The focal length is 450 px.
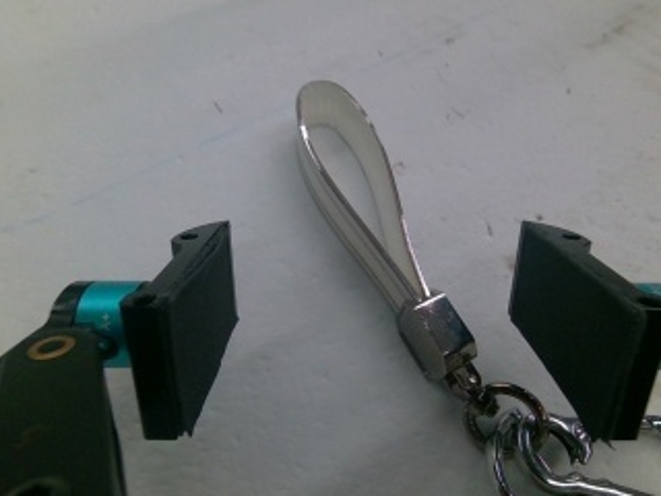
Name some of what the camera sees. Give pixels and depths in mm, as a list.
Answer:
- metal clasp (434, 333): 99 mm

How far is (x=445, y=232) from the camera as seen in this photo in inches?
5.14

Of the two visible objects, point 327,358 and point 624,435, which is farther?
point 327,358

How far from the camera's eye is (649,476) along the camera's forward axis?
0.10 m

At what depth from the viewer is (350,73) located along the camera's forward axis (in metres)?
0.16

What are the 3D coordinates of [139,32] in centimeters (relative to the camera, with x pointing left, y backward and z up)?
(7.3, -17.0, 8.2)

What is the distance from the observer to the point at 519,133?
0.15m

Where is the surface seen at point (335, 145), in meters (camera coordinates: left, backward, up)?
(-0.002, -0.146, 0.033)

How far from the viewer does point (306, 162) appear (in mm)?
131

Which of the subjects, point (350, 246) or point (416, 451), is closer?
point (416, 451)

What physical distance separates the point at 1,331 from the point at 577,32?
22.5 centimetres

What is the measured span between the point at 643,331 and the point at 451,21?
0.516ft

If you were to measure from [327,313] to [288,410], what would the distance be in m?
0.03

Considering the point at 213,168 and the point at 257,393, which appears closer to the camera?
the point at 257,393

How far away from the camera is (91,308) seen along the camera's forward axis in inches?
2.89

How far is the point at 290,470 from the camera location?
98 millimetres

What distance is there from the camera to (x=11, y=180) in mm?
133

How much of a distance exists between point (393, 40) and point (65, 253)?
138 mm
